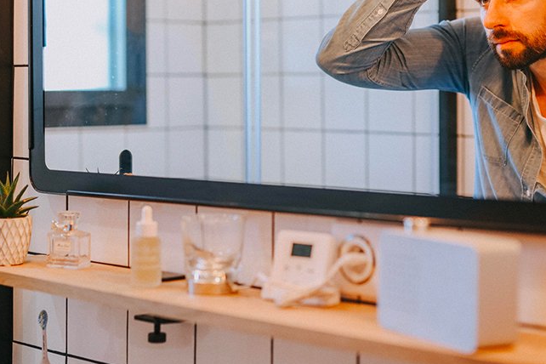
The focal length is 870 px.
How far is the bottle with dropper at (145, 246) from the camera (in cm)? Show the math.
Edge pixels: (145, 205), (147, 287)
Actual size ≈ 14.6 cm
Size in the image = √((147 - 145)² + (287 - 205)²) = 82 px
Distance from the camera = focal length × actual size / size in the image = 870 × 14.6 / 82 = 154.9 cm
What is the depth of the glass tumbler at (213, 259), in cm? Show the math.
Edge pixels: (213, 212), (213, 295)
Actual size ≈ 14.1 cm
Size in the image = 295 - 212 = 83 px
Distance from the camera = focal length × actual size / size in the image = 870 × 14.1 / 83 = 147.8 cm
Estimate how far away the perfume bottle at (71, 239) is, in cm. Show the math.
Edge pixels: (69, 211), (69, 268)
Actual size ≈ 11.5 cm
Size in the image = 268 - 211 = 57 px
Distance from the camera = focal length × actual size / size in the image = 870 × 11.5 / 57 = 175.5 cm
